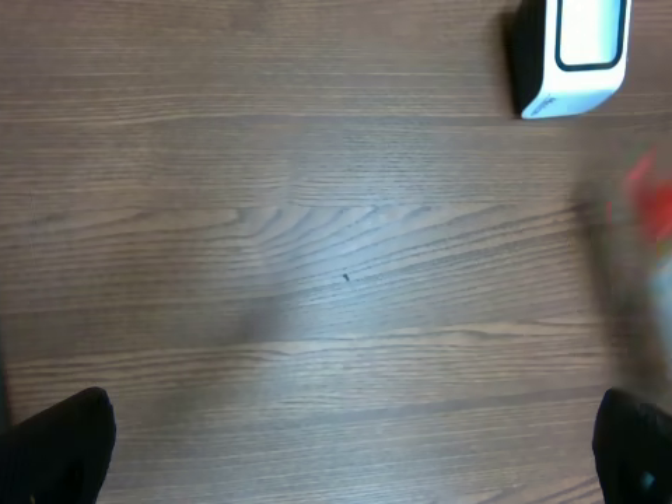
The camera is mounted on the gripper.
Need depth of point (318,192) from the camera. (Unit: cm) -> 43.7 centimeters
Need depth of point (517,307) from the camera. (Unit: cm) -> 46.0 centimeters
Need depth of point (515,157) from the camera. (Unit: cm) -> 47.3 centimeters
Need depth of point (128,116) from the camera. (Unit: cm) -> 41.5 centimeters
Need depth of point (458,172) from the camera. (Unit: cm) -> 46.1 centimeters
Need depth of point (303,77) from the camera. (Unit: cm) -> 44.3 centimeters
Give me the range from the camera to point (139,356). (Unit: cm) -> 40.1 centimeters
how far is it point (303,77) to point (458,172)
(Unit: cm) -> 18.1 centimeters
